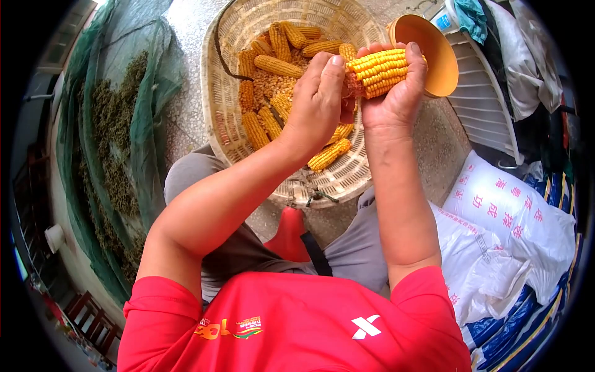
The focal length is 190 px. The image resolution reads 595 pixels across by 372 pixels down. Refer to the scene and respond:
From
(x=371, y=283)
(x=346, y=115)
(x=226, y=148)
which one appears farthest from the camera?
(x=226, y=148)

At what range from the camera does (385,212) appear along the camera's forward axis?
242 mm

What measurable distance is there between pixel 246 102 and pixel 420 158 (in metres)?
0.781

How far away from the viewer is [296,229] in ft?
2.102

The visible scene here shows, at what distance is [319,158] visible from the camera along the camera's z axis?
575mm

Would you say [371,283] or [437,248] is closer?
[437,248]

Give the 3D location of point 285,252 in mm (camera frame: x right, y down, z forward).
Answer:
(-42, 184, 536)

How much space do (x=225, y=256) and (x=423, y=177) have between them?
2.952 feet

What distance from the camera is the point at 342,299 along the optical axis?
23.0 centimetres

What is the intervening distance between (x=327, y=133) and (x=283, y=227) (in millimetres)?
500

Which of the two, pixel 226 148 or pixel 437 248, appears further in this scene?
pixel 226 148

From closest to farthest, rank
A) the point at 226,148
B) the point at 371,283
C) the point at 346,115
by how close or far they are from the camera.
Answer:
the point at 346,115 → the point at 371,283 → the point at 226,148

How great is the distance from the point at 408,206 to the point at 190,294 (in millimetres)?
283

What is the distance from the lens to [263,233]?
783 mm

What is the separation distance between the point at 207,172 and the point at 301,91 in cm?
18.3

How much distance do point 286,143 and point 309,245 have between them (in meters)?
0.332

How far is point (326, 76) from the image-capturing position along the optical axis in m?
0.171

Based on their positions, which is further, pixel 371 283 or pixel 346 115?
pixel 371 283

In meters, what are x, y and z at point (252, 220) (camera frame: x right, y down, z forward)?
(-0.198, 0.130, 0.771)

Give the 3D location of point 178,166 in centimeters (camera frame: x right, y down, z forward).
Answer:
(-18.6, -3.6, 24.9)

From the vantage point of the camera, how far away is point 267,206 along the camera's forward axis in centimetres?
75.8

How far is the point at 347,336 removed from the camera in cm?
16.7

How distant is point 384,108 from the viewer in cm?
19.0
